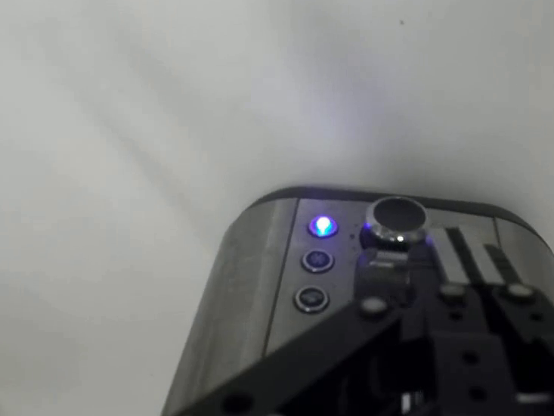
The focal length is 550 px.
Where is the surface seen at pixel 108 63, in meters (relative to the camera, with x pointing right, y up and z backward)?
(-0.068, 0.059, -0.238)

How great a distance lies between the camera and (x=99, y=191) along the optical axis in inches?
10.80

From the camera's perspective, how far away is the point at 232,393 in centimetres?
9.5

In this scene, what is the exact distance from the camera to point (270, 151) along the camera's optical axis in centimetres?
24.2

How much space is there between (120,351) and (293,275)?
18.6 centimetres

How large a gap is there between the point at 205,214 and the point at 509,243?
5.46 inches

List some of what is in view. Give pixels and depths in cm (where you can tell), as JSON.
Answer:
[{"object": "dial", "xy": [398, 215], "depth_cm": 19.1}, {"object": "lever", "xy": [383, 276]}]

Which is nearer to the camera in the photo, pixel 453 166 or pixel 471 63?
pixel 471 63

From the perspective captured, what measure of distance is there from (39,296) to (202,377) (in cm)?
19.0

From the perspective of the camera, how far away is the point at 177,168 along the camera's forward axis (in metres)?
0.258

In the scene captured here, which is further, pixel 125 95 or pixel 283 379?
pixel 125 95

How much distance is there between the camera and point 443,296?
124 millimetres

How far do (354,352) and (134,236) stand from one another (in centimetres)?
20.0

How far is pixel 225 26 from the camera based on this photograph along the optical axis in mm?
218

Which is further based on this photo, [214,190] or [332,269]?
[214,190]

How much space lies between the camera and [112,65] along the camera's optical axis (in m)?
0.238

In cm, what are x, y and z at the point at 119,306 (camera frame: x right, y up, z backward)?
(-8.5, -5.4, -31.5)

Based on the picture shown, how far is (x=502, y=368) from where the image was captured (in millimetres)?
91
